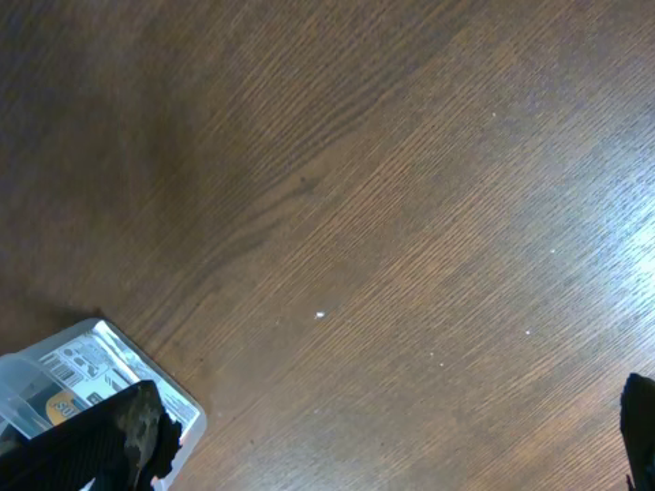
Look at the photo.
From the wrist camera, does the container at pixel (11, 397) show up left or right of the gripper? Format: JSON
Answer:
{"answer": "left"}
How far does the arm still need to advance before the fingertips are even with the container in cm? Format: JSON
Answer:
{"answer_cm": 9.1}
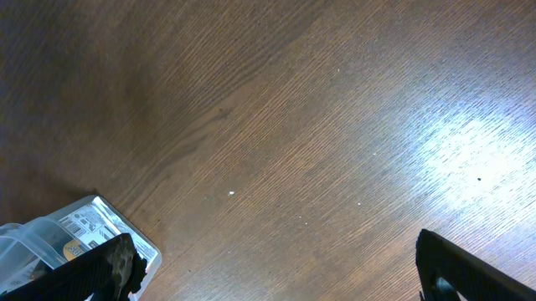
From the wrist camera, does the container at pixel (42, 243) show up left or right of the gripper? Format: JSON
Answer:
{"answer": "left"}
How far does the arm still need to advance before the fingertips are even with the container in cm? Format: JSON
Answer:
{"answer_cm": 9.1}
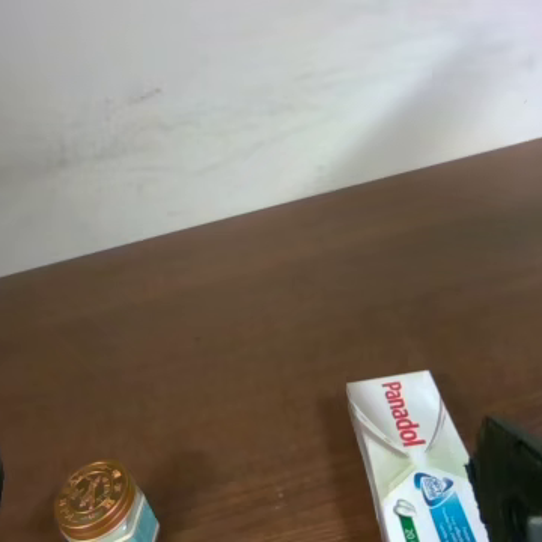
From the wrist camera, does the white Panadol box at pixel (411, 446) show up left or right of the gripper? Format: JSON
Answer:
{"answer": "right"}
How far does the arm still need to advance before the fingertips are even with the white Panadol box in cm? Format: JSON
Answer:
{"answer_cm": 11.5}
